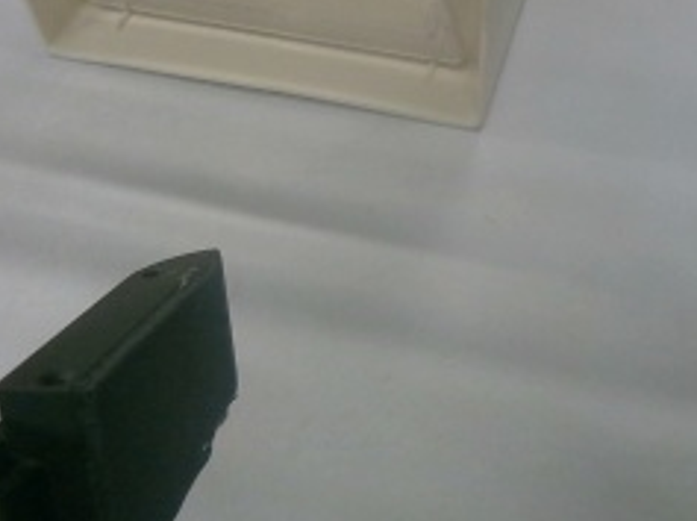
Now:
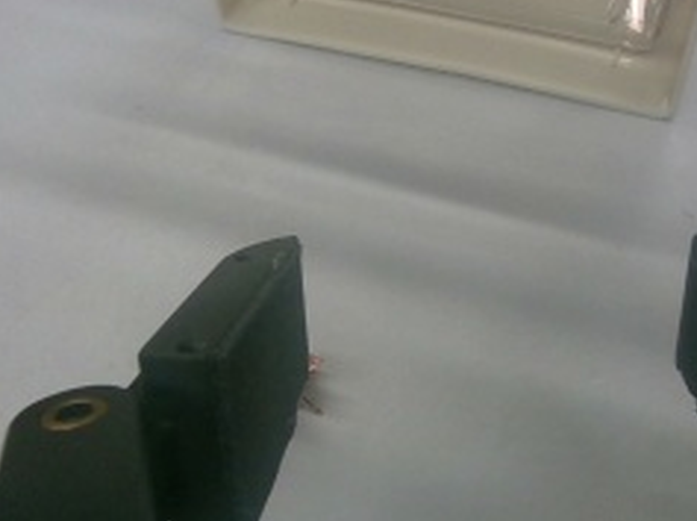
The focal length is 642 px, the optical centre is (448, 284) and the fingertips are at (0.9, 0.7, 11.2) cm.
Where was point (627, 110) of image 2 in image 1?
[439, 122]
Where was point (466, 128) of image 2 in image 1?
[283, 145]
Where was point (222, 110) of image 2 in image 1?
[42, 136]
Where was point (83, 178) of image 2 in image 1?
out of view
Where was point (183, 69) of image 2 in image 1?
[5, 96]
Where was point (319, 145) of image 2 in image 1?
[138, 168]
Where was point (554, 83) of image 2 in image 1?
[368, 99]
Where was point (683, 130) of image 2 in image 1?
[491, 139]
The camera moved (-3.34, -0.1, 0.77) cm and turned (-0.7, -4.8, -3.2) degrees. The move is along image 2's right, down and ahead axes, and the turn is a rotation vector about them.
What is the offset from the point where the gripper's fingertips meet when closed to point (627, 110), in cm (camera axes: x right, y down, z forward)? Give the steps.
Match in image 1: (439, 122)
Lens distortion: small
Corrected for the turn = (439, 122) rotated by (0.7, 4.8, 3.2) degrees = (502, 114)
Disparity in x = 502 - 627 = -125 px
Pixels from centre = 502 - 448 = 54 px
Depth = (focal length × move right - pixels from centre × move ahead) / disparity = (642 × (-3.34) - 54 × 0.77) / (-125) = (-2144.28 - 41.58) / (-125) = -2185.86 / (-125) = 17.5 cm
Right of the camera = (x - centre x) × depth / focal length = (627 - 448) × 17.5 / 642 = 4.9 cm
Down from the camera = (y - centre y) × depth / focal length = (110 - 284) × 17.5 / 642 = -4.7 cm
Offset = (right, down, depth) - fingertips = (4.9, -4.7, 17.5) - (0.9, 0.7, 11.2) = (4.0, -5.4, 6.3) cm
Between the fingers? no
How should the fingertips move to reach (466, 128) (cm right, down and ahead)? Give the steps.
Match in image 1: (283, 145)
Lens distortion: small
Corrected for the turn = (283, 145) rotated by (0.7, 4.8, 3.2) degrees = (347, 132)
Disparity in x = 347 - 466 = -119 px
Pixels from centre = 347 - 448 = -101 px
Depth = (focal length × move right - pixels from centre × move ahead) / disparity = (642 × (-3.34) - (-101) × 0.77) / (-119) = (-2144.28 - (-77.77)) / (-119) = -2066.51 / (-119) = 17.4 cm
Right of the camera = (x - centre x) × depth / focal length = (466 - 448) × 17.4 / 642 = 0.5 cm
Down from the camera = (y - centre y) × depth / focal length = (128 - 284) × 17.4 / 642 = -4.2 cm
Offset = (right, down, depth) - fingertips = (0.5, -4.2, 17.4) - (0.9, 0.7, 11.2) = (-0.4, -4.9, 6.2) cm
Between the fingers? no
